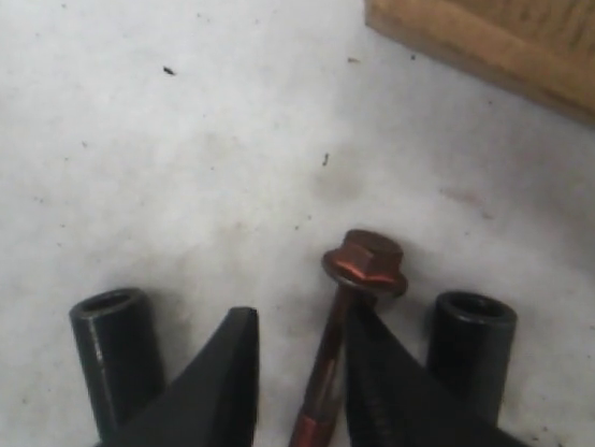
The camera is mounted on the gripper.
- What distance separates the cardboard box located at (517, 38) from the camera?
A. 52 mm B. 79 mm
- B
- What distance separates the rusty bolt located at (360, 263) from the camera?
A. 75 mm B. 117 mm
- B
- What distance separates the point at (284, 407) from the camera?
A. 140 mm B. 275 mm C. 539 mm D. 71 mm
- A
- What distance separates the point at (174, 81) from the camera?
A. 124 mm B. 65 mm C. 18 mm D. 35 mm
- A
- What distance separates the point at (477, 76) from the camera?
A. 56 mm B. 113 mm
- B
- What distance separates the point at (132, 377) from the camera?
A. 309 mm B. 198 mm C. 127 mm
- C
